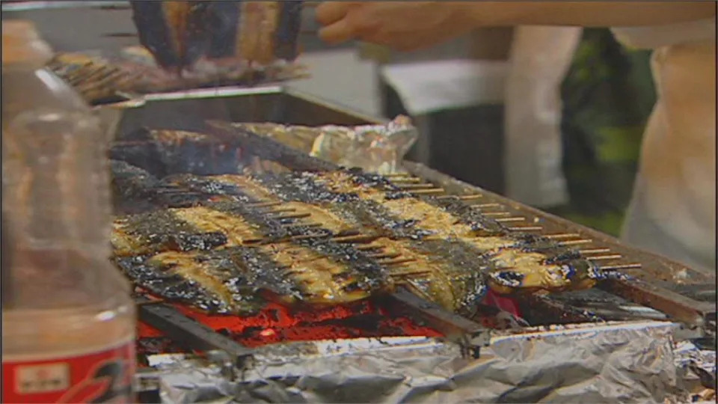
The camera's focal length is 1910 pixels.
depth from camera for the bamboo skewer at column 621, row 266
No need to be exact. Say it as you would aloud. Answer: two hundred twenty centimetres
